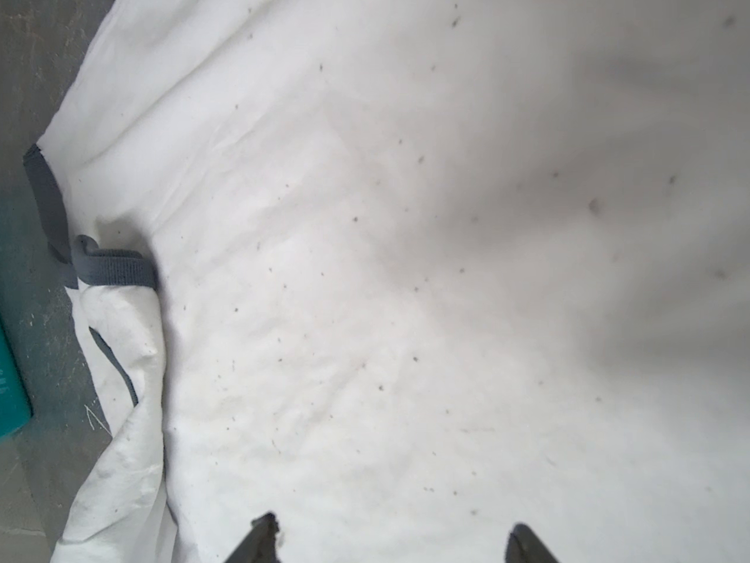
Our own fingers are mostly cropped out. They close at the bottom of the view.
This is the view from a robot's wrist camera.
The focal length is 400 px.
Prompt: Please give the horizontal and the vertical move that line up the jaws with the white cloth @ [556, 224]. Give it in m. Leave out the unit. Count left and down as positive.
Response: [-0.049, -0.055]

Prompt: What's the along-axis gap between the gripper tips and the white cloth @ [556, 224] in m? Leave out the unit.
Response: 0.064

